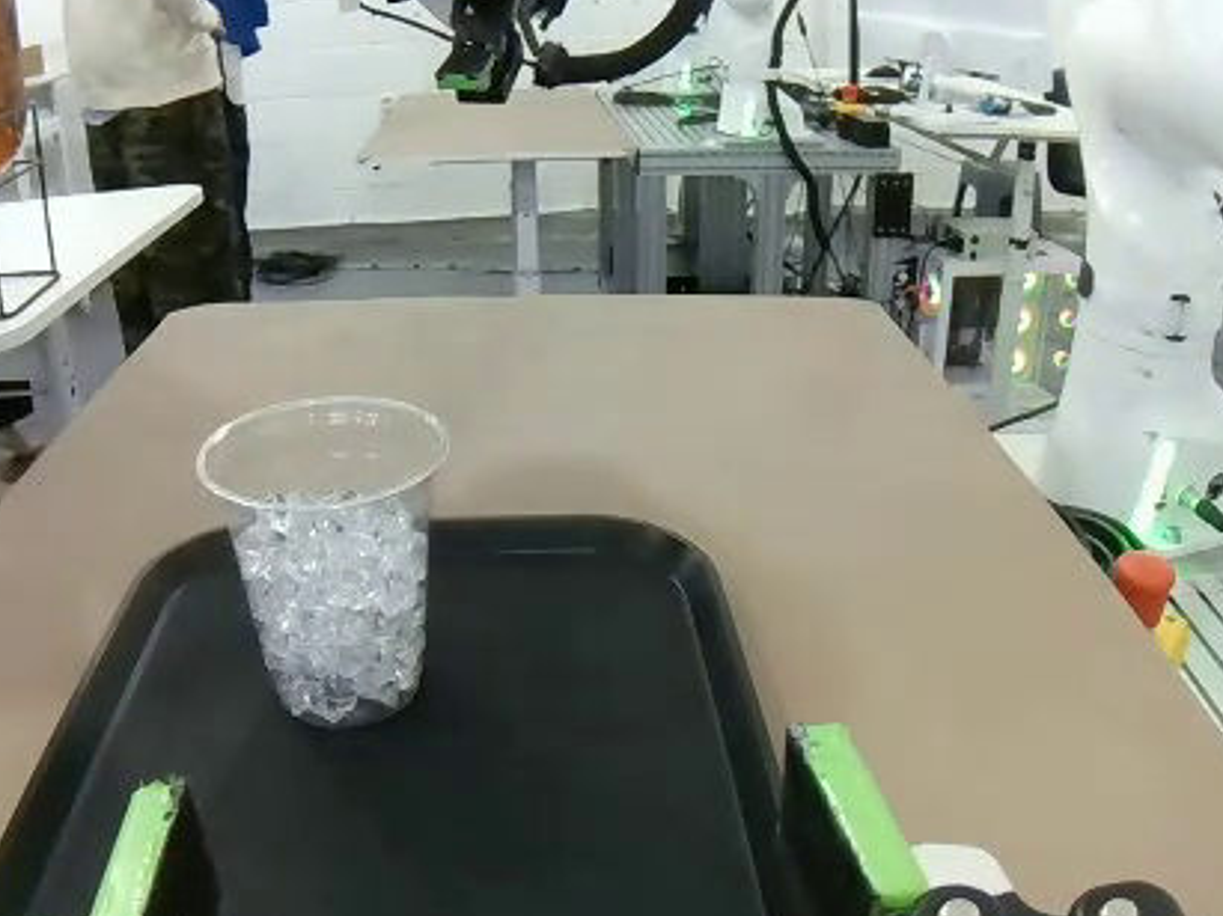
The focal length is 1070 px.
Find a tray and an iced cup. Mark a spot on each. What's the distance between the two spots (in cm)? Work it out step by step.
Tray: at (537, 863), depth ≈ 34.3 cm
Iced cup: at (319, 590), depth ≈ 37.7 cm
Difference across the image ≈ 11.7 cm
Depth difference = 37.7 − 34.3 = 3.4 cm
Straight-line distance = √(difference across the image² + depth difference²) = √(11.7² + 3.4²) = 12.2 cm
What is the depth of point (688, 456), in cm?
61.5
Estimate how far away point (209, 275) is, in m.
2.492
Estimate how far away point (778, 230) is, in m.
2.462
